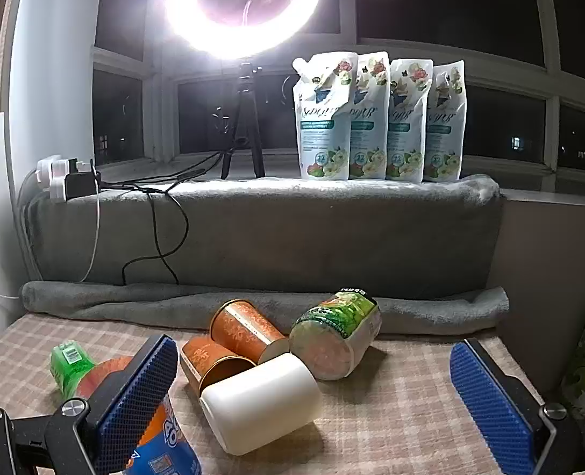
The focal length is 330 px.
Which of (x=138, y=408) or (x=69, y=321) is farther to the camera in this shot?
(x=69, y=321)

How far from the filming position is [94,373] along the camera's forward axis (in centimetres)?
18.6

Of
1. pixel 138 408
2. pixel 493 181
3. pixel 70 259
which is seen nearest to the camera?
pixel 138 408

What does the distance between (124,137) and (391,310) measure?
107.1 centimetres

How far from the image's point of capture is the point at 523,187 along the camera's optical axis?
1.10 meters

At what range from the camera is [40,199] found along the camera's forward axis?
488mm

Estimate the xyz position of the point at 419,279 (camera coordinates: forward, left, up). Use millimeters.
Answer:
(458, -185, -61)

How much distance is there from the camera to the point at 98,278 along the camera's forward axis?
508 millimetres

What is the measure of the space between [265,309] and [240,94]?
341 millimetres

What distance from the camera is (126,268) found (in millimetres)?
494

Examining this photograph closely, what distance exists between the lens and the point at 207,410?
0.24 metres

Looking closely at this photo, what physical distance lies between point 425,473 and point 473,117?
4.078ft

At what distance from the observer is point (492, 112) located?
1.06 metres

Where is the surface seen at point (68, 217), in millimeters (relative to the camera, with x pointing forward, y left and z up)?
(480, 392, 37)

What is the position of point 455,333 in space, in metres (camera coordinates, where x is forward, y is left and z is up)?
(0.400, -0.221, -0.132)

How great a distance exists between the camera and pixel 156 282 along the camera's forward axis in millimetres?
493

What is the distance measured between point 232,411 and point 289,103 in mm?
1096

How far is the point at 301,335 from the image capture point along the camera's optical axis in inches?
13.77

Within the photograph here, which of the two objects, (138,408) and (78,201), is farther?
(78,201)

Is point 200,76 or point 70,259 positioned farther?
point 200,76

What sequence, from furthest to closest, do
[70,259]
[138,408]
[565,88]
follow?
[565,88]
[70,259]
[138,408]

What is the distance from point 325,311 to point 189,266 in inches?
9.28

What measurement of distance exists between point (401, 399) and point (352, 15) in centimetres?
118.3
